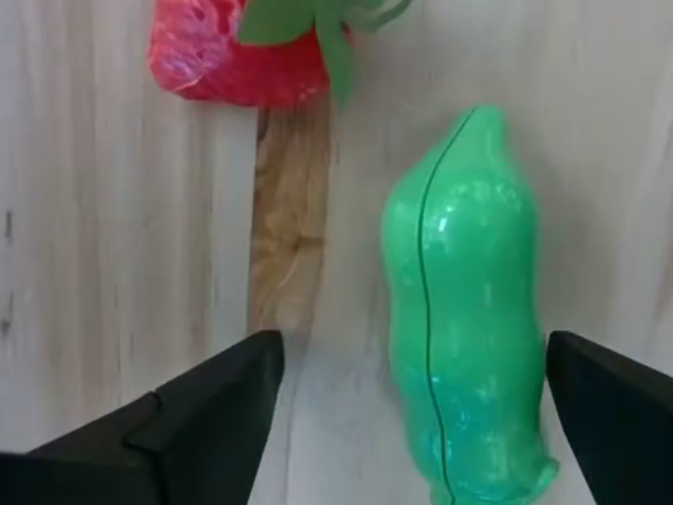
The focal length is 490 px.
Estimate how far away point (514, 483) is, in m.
0.098
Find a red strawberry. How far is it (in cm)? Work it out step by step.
Pixel: (211, 69)
Edges: (149, 51), (320, 51)
Span in the image = 320 − 149 = 171 px
True span ≈ 2.8 cm
Depth = focal length × true span ÷ span in the image = 490 × 2.8 ÷ 171 = 8.0 cm
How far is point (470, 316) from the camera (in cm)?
9.0
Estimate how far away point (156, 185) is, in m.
0.095
